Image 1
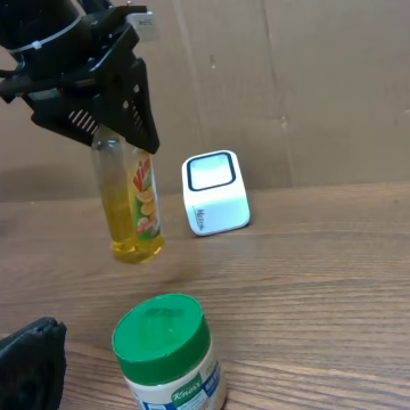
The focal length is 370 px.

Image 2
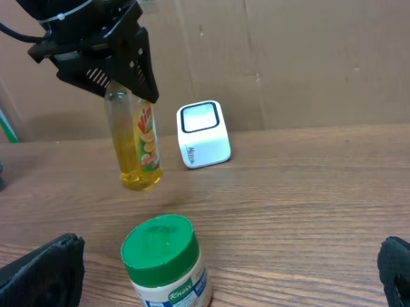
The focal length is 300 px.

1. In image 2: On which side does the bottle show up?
Left
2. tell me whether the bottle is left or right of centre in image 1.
Left
